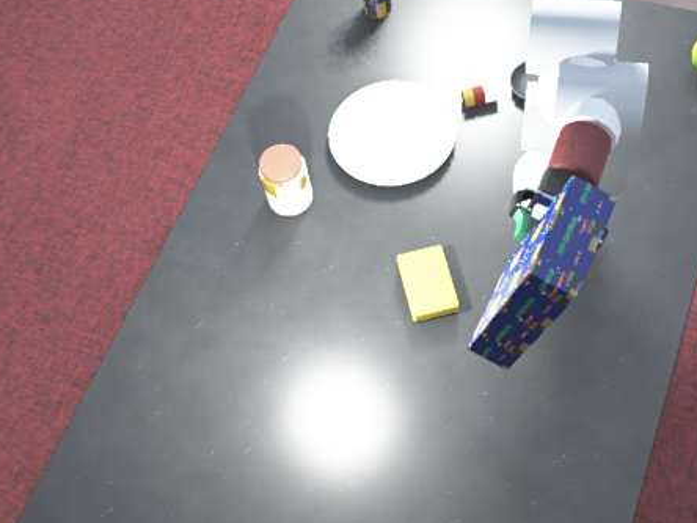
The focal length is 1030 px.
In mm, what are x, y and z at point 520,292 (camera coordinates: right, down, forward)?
(193, 35, 1158)

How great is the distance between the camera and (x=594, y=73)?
135.4 centimetres

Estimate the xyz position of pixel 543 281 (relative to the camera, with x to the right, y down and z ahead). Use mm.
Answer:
(212, 22, 1120)

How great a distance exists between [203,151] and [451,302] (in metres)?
1.410

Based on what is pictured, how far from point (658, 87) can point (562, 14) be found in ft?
1.698

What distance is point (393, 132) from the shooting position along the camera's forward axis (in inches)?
71.63

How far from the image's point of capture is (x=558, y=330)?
1.611m

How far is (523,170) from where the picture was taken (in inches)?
67.55

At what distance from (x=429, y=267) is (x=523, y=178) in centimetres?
22.5

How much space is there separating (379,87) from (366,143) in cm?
11.6

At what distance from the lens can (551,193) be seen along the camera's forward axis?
50.98 inches

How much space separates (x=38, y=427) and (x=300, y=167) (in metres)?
1.217

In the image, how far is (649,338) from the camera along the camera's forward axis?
1.588 m

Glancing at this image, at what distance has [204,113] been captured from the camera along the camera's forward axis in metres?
2.920

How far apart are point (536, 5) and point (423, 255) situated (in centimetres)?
46.1

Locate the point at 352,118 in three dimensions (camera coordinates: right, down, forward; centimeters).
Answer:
(0.7, -25.6, 183.6)

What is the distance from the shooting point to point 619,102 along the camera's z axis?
1341 millimetres

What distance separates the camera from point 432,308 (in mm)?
1619
